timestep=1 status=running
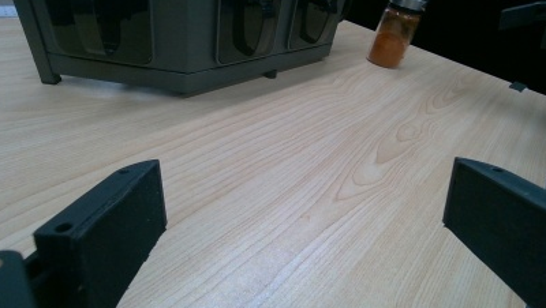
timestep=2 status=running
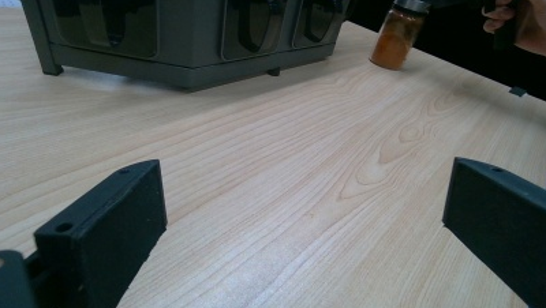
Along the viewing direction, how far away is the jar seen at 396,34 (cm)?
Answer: 46.9 cm
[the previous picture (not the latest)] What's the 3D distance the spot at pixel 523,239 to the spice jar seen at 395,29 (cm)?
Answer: 47.0 cm
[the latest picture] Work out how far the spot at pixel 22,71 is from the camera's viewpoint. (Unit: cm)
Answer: 28.7 cm
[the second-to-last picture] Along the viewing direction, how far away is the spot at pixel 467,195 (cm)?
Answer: 8.4 cm
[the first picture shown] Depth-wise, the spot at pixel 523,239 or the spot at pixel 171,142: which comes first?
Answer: The spot at pixel 523,239
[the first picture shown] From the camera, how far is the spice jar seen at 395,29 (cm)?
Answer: 46.4 cm
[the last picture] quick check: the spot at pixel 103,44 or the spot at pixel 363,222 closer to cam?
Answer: The spot at pixel 363,222
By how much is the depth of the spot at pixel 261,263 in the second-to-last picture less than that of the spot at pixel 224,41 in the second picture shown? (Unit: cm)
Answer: 12.0 cm
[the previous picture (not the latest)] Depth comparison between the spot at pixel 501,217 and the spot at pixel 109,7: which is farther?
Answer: The spot at pixel 109,7
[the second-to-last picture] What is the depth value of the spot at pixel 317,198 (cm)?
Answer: 23.0 cm
